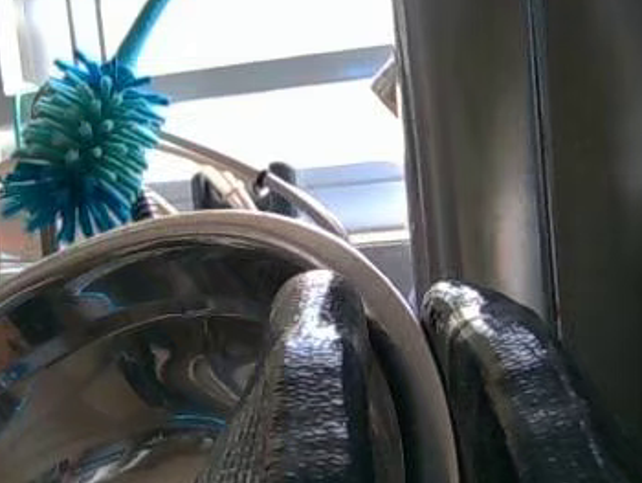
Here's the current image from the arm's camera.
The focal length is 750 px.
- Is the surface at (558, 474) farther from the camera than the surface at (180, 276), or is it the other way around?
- the surface at (180, 276)
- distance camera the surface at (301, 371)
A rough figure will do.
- 7 centimeters
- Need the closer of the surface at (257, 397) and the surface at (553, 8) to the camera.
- the surface at (257, 397)
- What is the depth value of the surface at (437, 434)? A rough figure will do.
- 8 centimeters
